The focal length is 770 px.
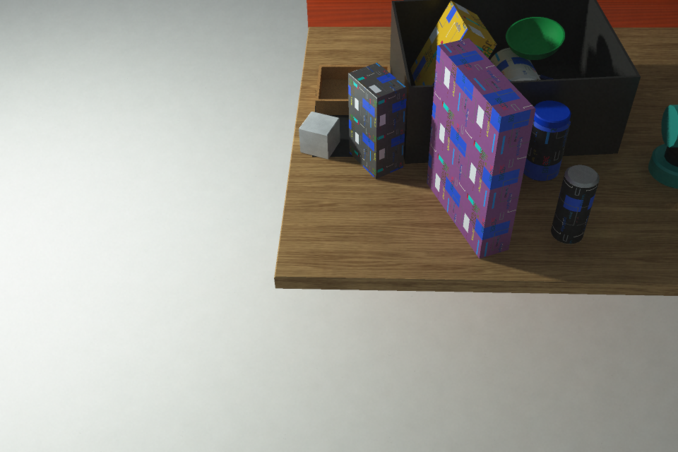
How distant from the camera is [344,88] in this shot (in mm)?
1603

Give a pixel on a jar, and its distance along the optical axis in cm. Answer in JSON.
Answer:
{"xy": [547, 140], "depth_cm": 131.7}

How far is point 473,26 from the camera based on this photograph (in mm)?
1375

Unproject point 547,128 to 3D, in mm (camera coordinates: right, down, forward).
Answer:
(354, -165, 1305)

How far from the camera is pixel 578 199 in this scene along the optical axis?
47.29 inches

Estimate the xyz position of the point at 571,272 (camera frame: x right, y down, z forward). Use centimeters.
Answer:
(37.3, 7.5, 123.2)

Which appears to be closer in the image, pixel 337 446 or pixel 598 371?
pixel 337 446

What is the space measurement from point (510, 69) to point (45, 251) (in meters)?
1.511

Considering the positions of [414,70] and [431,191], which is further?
[414,70]

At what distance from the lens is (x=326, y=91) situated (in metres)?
1.597

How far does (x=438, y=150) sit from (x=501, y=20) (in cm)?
42.6

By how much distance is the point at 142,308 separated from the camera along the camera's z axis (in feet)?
6.939

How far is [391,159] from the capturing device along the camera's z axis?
4.570 ft

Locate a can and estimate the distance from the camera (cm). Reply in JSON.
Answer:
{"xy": [574, 204], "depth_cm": 121.0}

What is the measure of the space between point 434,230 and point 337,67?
48.2 cm

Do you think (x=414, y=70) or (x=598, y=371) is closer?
(x=414, y=70)

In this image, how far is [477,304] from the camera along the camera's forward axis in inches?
82.69

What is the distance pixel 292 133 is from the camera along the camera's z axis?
2655 millimetres

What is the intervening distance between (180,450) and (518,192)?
107.3 centimetres
